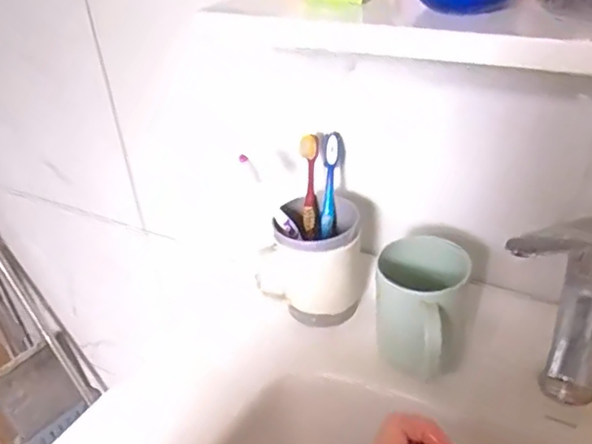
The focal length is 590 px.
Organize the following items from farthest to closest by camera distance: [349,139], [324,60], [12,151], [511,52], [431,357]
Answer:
1. [12,151]
2. [349,139]
3. [324,60]
4. [431,357]
5. [511,52]

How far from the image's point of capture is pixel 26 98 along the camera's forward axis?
3.426ft

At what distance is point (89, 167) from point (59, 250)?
0.555 ft

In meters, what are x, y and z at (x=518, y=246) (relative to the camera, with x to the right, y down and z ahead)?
(0.152, 0.017, 0.402)

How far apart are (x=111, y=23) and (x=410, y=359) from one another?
1.636ft

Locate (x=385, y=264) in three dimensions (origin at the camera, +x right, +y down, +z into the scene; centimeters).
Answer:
(8.2, 3.9, 53.9)

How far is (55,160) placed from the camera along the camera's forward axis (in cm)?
109.1

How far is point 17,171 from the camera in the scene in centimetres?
106.0

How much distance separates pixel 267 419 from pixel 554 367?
24.0 centimetres

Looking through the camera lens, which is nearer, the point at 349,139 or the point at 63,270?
the point at 349,139

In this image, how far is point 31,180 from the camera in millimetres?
1077

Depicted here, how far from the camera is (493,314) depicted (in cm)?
57.5

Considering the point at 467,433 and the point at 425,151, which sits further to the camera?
the point at 425,151

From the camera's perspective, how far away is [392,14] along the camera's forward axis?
1.516 ft

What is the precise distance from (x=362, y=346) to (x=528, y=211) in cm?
20.0

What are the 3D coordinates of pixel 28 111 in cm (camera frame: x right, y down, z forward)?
(-47.6, -19.7, 105.0)

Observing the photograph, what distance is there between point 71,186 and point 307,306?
70.7 centimetres

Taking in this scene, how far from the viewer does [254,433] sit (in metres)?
0.502

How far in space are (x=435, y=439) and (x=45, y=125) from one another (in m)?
0.954

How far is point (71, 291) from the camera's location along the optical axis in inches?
44.51

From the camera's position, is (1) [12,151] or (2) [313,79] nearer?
(2) [313,79]

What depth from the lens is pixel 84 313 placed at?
113.5 centimetres

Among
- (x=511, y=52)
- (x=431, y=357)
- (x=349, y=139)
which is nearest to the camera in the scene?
(x=511, y=52)
